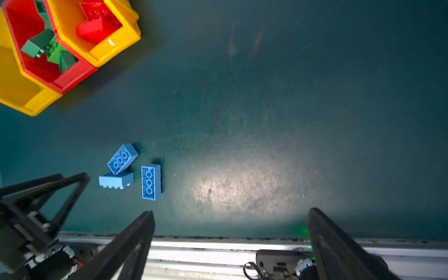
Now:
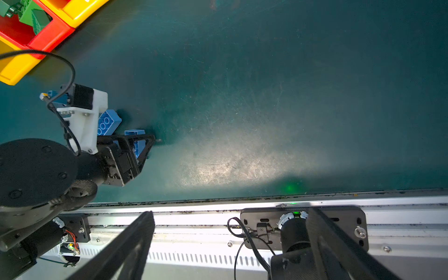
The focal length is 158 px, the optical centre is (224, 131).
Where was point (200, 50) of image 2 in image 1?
[218, 92]
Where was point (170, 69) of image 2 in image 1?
[188, 108]
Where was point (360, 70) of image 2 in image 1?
[377, 119]
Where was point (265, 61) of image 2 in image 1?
[282, 106]
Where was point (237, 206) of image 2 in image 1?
[252, 247]
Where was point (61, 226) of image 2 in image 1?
[71, 256]
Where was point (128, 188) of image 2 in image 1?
hidden
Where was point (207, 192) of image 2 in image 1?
[221, 230]
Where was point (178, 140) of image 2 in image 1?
[193, 176]
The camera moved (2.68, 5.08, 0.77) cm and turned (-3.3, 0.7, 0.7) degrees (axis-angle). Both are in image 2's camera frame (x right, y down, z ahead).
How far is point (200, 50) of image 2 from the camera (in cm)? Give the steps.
Match in image 1: (218, 92)
Lens distortion: small, but non-square pixels can throw off triangulation
Depth by eye ≈ 28.0 cm
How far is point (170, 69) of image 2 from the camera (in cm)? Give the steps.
Match in image 1: (188, 108)
Lens distortion: small, but non-square pixels can throw off triangulation
Depth by eye ≈ 29.9 cm
